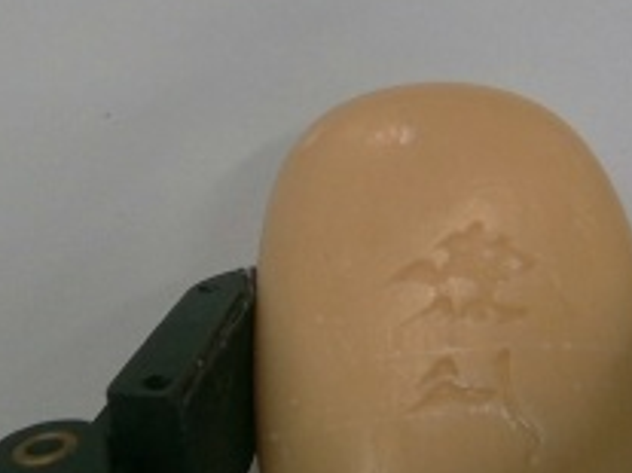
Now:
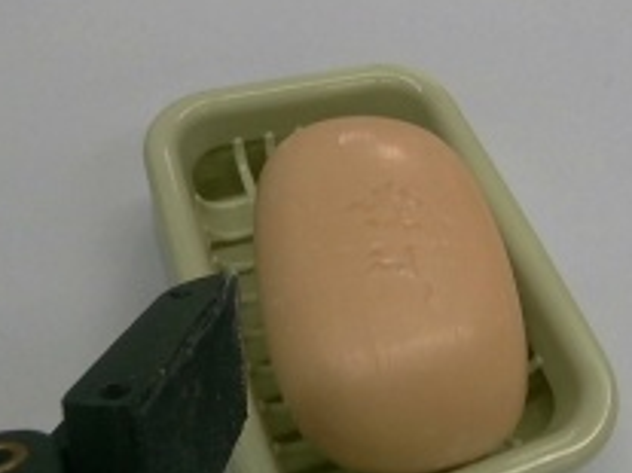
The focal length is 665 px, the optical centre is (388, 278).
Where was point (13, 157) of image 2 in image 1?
out of view
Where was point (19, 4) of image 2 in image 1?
out of view
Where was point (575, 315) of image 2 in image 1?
out of view
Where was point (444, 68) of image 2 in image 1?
out of view
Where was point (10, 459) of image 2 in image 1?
on the gripper
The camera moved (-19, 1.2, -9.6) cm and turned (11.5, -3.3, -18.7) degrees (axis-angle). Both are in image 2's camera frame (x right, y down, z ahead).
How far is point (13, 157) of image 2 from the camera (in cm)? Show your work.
Match in image 1: out of view, so can't triangulate
Estimated depth ≈ 19.5 cm
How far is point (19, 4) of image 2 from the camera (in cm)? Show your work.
Match in image 1: out of view, so can't triangulate
Estimated depth ≈ 23.0 cm
